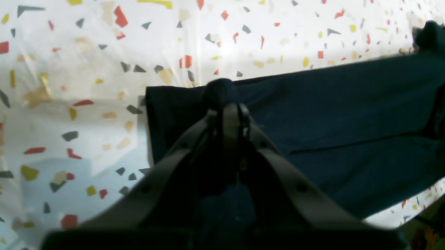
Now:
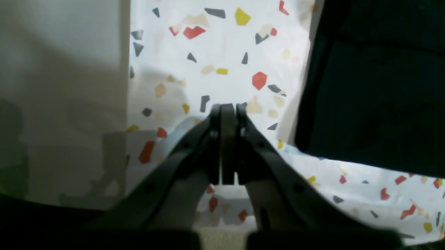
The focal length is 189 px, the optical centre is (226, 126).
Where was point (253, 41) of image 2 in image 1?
[49, 191]
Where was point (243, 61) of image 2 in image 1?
[44, 212]
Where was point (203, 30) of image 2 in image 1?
out of view
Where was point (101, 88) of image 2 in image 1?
out of view
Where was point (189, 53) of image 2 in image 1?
out of view
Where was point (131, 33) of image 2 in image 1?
out of view
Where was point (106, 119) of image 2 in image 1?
out of view
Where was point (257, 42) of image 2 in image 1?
[54, 190]
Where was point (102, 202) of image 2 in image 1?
out of view
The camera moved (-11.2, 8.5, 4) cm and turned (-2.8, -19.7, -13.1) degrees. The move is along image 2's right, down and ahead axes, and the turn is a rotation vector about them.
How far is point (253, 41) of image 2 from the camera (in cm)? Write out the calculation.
Match in image 1: (49, 191)
Lens distortion: small
Without the rotation = (49, 191) rotated by (2.8, 19.7, 13.1) degrees = (138, 142)
Disparity in x = 138 - 253 = -115 px
Pixels from centre = 138 - 226 = -88 px
Depth = (focal length * move right - pixels from centre * move ahead) / disparity = (189 * (-11.2) - (-88) * 4) / (-115) = (-2116.8 - (-352)) / (-115) = -1764.8 / (-115) = 15.3 cm
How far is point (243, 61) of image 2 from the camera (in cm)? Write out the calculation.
Match in image 1: (44, 212)
Lens distortion: small
Without the rotation = (44, 212) rotated by (2.8, 19.7, 13.1) degrees = (133, 157)
Disparity in x = 133 - 243 = -110 px
Pixels from centre = 133 - 226 = -93 px
Depth = (focal length * move right - pixels from centre * move ahead) / disparity = (189 * (-11.2) - (-93) * 4) / (-110) = (-2116.8 - (-372)) / (-110) = -1744.8 / (-110) = 15.9 cm
